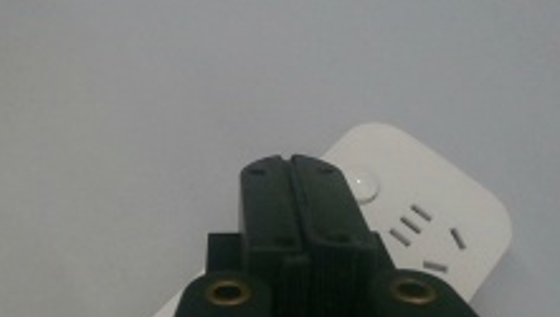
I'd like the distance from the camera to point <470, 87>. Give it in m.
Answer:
0.274 meters
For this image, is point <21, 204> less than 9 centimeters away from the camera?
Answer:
No
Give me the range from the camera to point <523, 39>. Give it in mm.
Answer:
296 millimeters
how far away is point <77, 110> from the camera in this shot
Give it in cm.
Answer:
24.0 centimeters
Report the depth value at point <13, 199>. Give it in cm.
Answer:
21.3 centimeters
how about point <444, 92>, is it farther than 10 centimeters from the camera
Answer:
Yes
